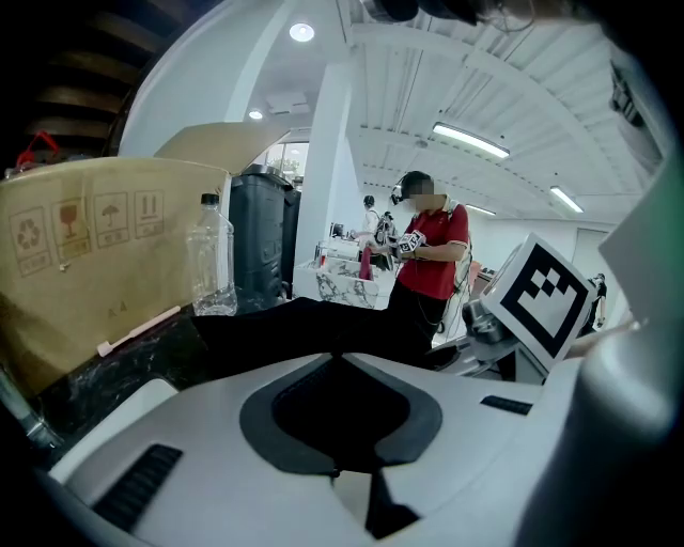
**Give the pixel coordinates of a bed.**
Not in this picture

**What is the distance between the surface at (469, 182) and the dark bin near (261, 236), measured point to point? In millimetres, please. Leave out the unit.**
5032

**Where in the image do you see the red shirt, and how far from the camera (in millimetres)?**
(430, 279), 860 mm

